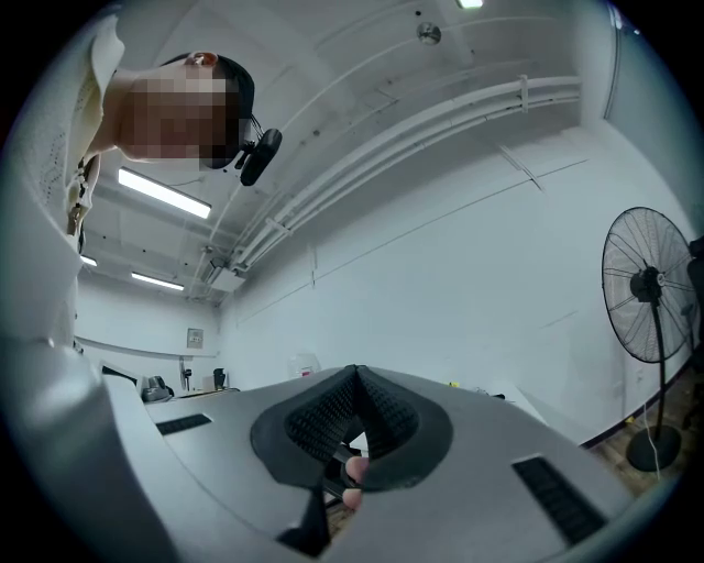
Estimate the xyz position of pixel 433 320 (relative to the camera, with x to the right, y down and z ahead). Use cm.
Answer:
(66.1, 32.5, 123.0)

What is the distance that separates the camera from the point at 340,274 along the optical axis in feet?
6.502

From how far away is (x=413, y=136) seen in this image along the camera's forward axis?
1301 mm

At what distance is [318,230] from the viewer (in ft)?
8.313

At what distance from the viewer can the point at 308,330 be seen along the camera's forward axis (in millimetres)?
2027

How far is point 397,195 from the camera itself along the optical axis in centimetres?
183.7

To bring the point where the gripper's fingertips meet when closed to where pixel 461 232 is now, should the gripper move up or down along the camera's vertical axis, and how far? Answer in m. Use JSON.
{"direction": "up", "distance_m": 0.476}

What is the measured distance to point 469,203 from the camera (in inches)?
51.36

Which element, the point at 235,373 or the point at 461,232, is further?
the point at 235,373

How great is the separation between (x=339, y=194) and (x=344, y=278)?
1.019m

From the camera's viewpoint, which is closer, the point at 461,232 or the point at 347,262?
the point at 461,232

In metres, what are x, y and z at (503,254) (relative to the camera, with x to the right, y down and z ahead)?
(1.201, -0.202, 1.036)

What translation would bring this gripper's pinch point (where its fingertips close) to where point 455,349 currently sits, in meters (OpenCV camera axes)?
(0.788, 0.464, 0.962)

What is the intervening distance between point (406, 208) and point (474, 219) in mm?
728

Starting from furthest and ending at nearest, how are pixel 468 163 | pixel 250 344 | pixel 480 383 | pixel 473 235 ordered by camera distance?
pixel 250 344, pixel 468 163, pixel 473 235, pixel 480 383

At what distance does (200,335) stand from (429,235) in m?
6.391

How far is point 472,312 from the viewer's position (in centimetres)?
107.6

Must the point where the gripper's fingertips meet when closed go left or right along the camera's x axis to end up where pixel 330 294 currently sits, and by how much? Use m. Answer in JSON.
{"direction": "left", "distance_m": 0.245}

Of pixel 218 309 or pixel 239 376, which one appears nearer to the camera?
pixel 239 376

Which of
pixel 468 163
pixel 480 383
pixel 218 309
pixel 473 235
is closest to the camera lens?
pixel 480 383

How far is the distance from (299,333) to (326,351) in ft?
1.768

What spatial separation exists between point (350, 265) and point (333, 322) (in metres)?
0.685

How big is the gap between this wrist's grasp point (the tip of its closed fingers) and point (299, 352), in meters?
2.211

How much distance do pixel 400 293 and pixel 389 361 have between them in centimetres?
61.4

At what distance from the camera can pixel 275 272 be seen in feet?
9.765

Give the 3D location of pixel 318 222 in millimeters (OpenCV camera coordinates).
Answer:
(-538, -937, 2591)

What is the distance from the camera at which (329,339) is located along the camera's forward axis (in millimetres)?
1791
